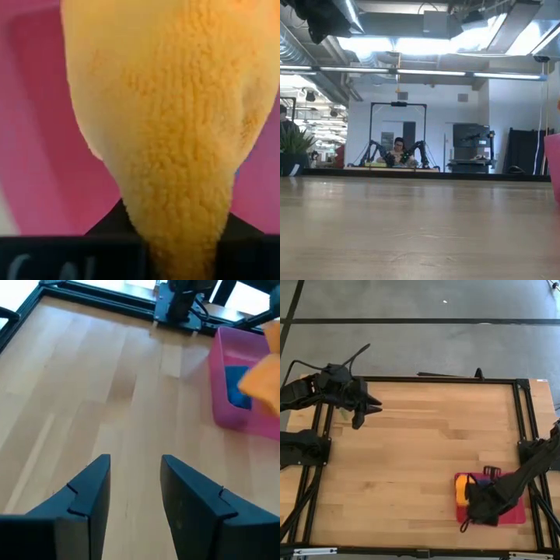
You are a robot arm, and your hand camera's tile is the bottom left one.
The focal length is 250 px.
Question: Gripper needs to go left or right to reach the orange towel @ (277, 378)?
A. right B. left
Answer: A

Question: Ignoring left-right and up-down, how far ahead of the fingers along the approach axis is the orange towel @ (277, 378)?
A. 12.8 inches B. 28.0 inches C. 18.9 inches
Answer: A

